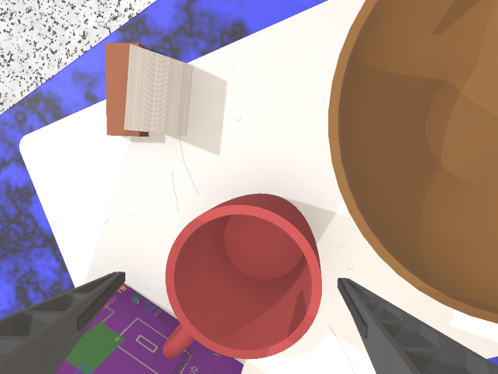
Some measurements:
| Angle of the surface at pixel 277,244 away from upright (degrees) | 90 |
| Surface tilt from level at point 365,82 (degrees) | 51 |
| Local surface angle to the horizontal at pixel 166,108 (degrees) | 67 |
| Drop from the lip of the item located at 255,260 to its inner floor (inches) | 3.3 |
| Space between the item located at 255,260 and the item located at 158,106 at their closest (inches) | 2.4 |
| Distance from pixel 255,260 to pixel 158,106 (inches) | 5.1 |
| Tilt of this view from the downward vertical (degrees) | 12 |
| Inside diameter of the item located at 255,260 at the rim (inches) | 2.8 |
